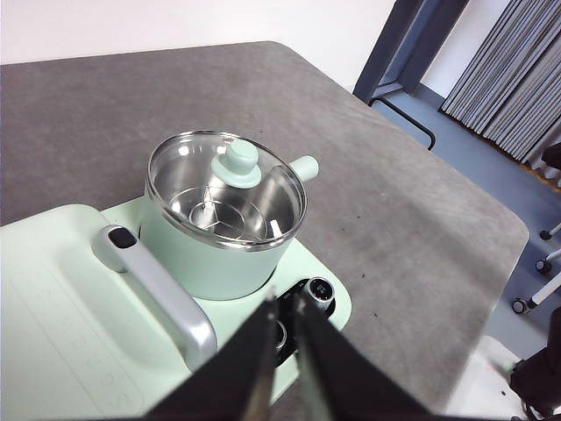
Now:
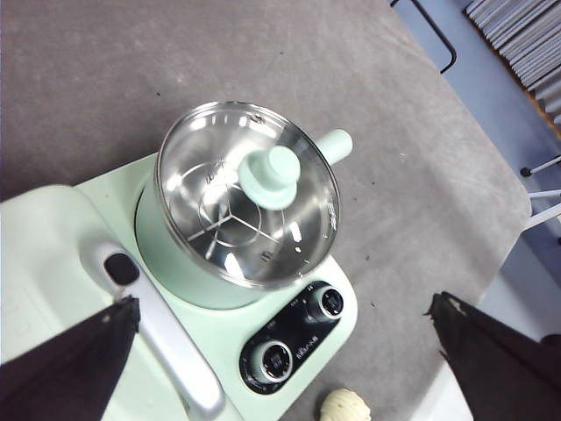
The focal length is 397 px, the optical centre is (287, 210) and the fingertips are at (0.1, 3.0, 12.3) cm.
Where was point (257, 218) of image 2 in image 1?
[240, 221]
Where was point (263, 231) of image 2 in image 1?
[246, 231]
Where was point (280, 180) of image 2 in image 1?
[244, 159]
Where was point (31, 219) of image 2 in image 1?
[53, 224]
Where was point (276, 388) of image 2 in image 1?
[277, 362]
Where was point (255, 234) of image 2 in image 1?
[240, 234]
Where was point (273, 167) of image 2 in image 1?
[236, 151]
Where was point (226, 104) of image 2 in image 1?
[197, 133]
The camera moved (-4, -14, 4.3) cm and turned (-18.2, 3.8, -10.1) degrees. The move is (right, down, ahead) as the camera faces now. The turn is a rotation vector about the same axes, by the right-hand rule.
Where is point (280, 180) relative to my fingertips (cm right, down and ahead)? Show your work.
Same point in image 1: (244, 159)
Lens distortion: small
With the camera's turn undone = (244, 159) rotated by (18.2, -3.8, 10.1) degrees = (234, 10)
Disparity in y = 10 − 180 = -170 px
Pixels from centre = 10 − 210 = -200 px
Depth = (focal length × move down − pixels from centre × move ahead) / disparity = (397 × (-14) − (-200) × 4.3) / (-170) = (-5558 − (-860)) / (-170) = -4698 / (-170) = 27.6 cm
Right of the camera = (x − centre x) × depth / focal length = (280 − 287) × 27.6 / 397 = -0.5 cm
Down from the camera = (y − centre y) × depth / focal length = (180 − 210) × 27.6 / 397 = -2.1 cm
Offset = (right, down, depth) − fingertips = (-0.5, -2.1, 27.6) − (0.1, 3.0, 12.3) = (-0.6, -5.1, 15.3) cm
Is that point where the fingertips would close? no
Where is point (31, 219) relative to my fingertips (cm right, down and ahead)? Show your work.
Same point in image 1: (53, 224)
Lens distortion: small
With the camera's turn undone = (53, 224) rotated by (18.2, -3.8, 10.1) degrees = (14, 44)
Disparity in y = 44 − 219 = -175 px
Pixels from centre = 44 − 210 = -166 px
Depth = (focal length × move down − pixels from centre × move ahead) / disparity = (397 × (-14) − (-166) × 4.3) / (-175) = (-5558 − (-713.8)) / (-175) = -4844.2 / (-175) = 27.7 cm
Right of the camera ≈ -17.7 cm
Down from the camera ≈ 0.6 cm
Offset = (right, down, depth) − fingertips = (-17.7, 0.6, 27.7) − (0.1, 3.0, 12.3) = (-17.8, -2.4, 15.4) cm
Is that point where the fingertips would close? no
